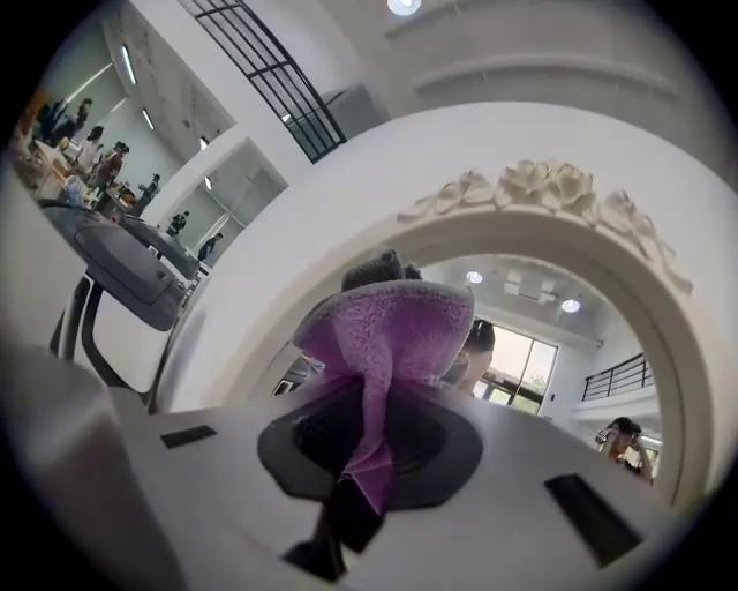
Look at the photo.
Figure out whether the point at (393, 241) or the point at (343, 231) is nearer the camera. The point at (393, 241)
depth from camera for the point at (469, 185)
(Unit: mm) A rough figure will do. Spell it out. One hundred fifty-six millimetres
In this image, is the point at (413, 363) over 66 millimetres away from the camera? Yep
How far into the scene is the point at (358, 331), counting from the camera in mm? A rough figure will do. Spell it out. Eighty-four millimetres
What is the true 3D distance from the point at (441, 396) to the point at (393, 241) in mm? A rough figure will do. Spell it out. One hundred sixty millimetres
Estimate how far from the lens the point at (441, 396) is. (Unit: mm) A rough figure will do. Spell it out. Seventy-two millimetres
